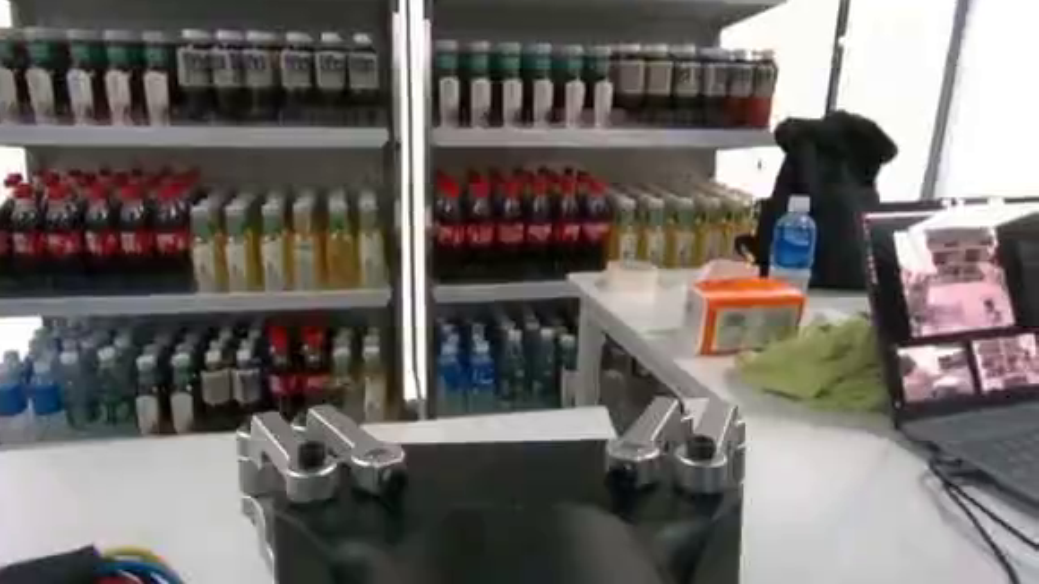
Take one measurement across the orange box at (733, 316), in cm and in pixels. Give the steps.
True size ≈ 15.5 cm
Opposite edges: (686, 316), (799, 316)
Apparent size = 799 - 686 = 113 px
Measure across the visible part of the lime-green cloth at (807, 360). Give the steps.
True size ≈ 9.4 cm
Opposite edges: (802, 330), (817, 407)
Apparent size = √((817 - 802)² + (407 - 330)²) = 78 px
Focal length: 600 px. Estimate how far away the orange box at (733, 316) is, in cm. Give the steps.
Depth = focal length · true size / apparent size = 600 · 15.5 / 113 = 82.3 cm
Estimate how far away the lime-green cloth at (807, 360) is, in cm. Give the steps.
Depth = focal length · true size / apparent size = 600 · 9.4 / 78 = 72.3 cm
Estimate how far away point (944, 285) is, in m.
0.67
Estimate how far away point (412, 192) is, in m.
1.21
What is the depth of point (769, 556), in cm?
44.8
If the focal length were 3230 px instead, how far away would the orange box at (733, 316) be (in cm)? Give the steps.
Depth = focal length · true size / apparent size = 3230 · 15.5 / 113 = 443.1 cm
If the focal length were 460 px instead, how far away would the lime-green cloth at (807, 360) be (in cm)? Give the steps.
Depth = focal length · true size / apparent size = 460 · 9.4 / 78 = 55.4 cm
